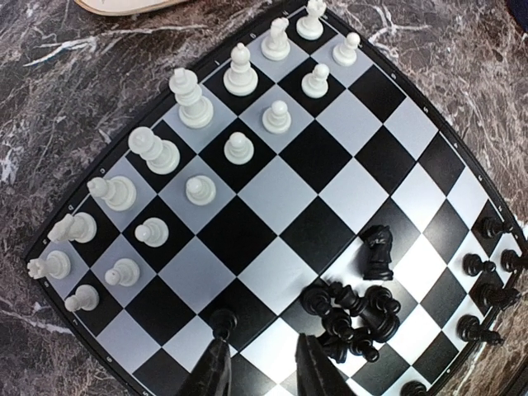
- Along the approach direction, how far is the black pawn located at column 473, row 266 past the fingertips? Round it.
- Approximately 5 centimeters.
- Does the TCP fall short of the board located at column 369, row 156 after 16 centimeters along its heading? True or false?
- false
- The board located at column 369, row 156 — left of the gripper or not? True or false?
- false
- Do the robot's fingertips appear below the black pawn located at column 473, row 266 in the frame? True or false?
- True.
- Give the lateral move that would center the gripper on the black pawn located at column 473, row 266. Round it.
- About 14 centimeters to the right, I think.
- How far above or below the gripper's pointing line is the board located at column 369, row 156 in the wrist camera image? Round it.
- 5 centimeters up in the wrist view.
